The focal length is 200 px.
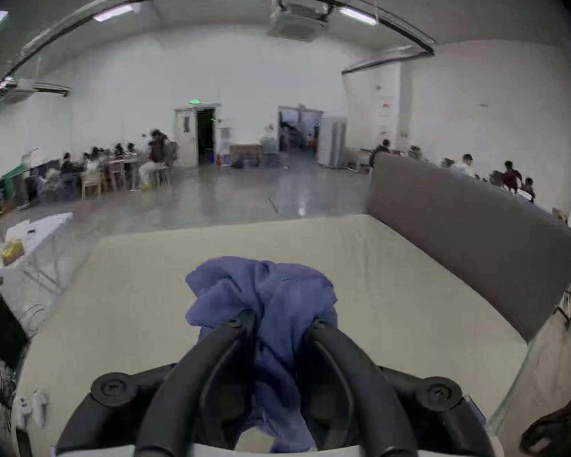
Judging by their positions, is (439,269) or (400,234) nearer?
(439,269)

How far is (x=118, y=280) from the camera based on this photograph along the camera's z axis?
0.70 m

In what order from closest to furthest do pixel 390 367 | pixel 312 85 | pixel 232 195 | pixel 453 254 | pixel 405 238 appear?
1. pixel 390 367
2. pixel 453 254
3. pixel 405 238
4. pixel 232 195
5. pixel 312 85

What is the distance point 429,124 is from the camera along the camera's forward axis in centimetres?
542.8

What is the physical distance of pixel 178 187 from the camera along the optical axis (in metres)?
4.12

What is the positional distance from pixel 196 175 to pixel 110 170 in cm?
243.3

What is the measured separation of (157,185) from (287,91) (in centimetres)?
526.1

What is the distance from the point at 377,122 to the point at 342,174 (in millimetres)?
3477

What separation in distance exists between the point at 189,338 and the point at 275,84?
24.549 feet

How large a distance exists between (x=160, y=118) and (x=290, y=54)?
496.2 cm

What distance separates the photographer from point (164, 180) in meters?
4.43

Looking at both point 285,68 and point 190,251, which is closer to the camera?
point 190,251

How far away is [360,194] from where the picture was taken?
4.10 meters

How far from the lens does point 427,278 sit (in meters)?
0.82

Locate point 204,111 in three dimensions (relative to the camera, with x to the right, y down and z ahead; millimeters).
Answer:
(-2705, -3934, 5705)

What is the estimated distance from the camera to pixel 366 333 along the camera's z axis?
579mm

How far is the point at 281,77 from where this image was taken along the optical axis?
18.829 feet

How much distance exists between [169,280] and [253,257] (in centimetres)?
40.4

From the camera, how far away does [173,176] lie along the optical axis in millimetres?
5267

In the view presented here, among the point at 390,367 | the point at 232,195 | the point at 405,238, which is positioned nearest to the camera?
the point at 390,367

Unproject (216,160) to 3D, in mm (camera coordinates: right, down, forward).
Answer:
(-2307, -2261, 6275)

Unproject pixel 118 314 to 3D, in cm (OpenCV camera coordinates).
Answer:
(-61.7, 32.7, 53.9)

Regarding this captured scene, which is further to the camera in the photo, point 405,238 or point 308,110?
point 308,110
